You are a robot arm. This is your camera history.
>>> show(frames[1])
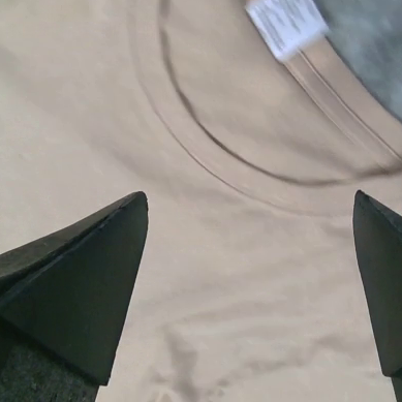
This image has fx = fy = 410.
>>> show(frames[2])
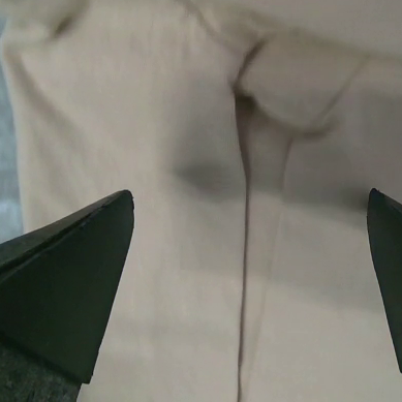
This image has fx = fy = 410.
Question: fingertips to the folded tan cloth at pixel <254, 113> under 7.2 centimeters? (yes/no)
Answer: Yes.

